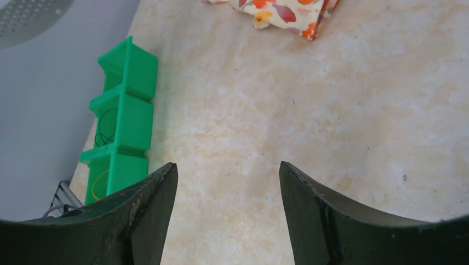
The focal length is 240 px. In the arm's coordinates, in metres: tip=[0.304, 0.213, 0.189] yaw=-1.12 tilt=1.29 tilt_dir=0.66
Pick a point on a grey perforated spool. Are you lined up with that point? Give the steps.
Grey perforated spool: at (28, 16)
Spot straight below the gripper: (315, 193)
Error right in the picture ≈ -0.140 m
Error up in the picture ≈ 0.128 m
Picture right, in the arm's axes = (cos(yaw), sin(yaw)) = (cos(-1.12), sin(-1.12)) = (0.436, -0.900)
Picture up, in the arm's axes = (-sin(yaw), cos(yaw)) = (0.900, 0.436)
Move = error right × picture right + error up × picture up = -0.140 × (0.436, -0.900) + 0.128 × (0.900, 0.436) = (0.054, 0.182) m
Goal = tip + move = (0.304, 0.213) + (0.054, 0.182) = (0.358, 0.395) m
Distance to move = √(0.054² + 0.182²) = 0.190 m
Lined up (within 0.02 m)? 0.190 ≥ 0.02, so no
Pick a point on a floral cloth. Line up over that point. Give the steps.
Floral cloth: at (300, 16)
Spot straight below the gripper: (315, 193)
Error right in the picture ≈ 0.022 m (as if seen from straight overhead; perspective puts the point's pixel left of the landing spot)
Error up in the picture ≈ 0.224 m
Picture right, in the arm's axes = (cos(yaw), sin(yaw)) = (cos(-1.12), sin(-1.12)) = (0.436, -0.900)
Picture up, in the arm's axes = (-sin(yaw), cos(yaw)) = (0.900, 0.436)
Move = error right × picture right + error up × picture up = 0.022 × (0.436, -0.900) + 0.224 × (0.900, 0.436) = (0.211, 0.078) m
Goal = tip + move = (0.304, 0.213) + (0.211, 0.078) = (0.515, 0.291) m
Distance to move = √(0.211² + 0.078²) = 0.225 m
Lined up already (within 0.02 m)? 0.225 ≥ 0.02, so no
